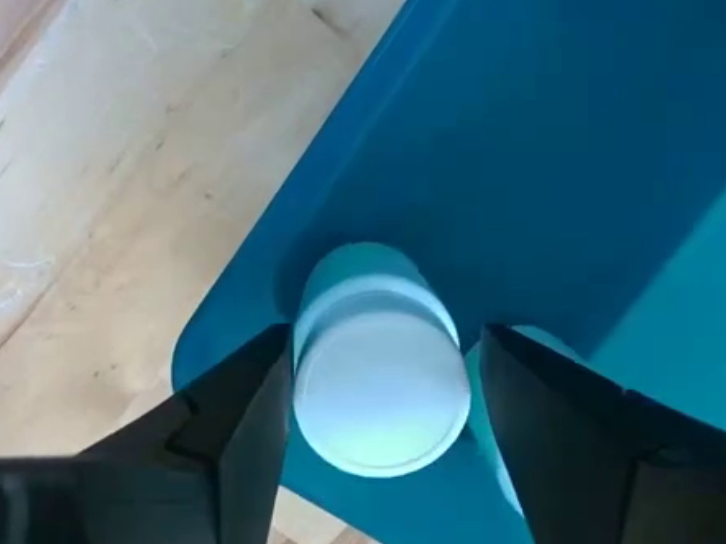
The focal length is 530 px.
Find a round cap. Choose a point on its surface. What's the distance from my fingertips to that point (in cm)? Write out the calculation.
Where the fingertips would meet: pixel (400, 351), depth ~ 10.9 cm
Round cap: pixel (381, 393), depth ~ 9.7 cm
Ahead = object depth - fingertip depth = 9.7 - 10.9 = -1.2 cm
Right of the fingertips ~ -0.5 cm
Down from the fingertips ~ 0.6 cm
Total distance = sqrt(ahead**2 + right**2 + down**2) = sqrt((-1.2)**2 + (-0.5)**2 + 0.6**2) = 1.4 cm
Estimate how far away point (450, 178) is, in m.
0.167
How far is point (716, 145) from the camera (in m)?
0.167
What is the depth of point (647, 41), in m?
0.161
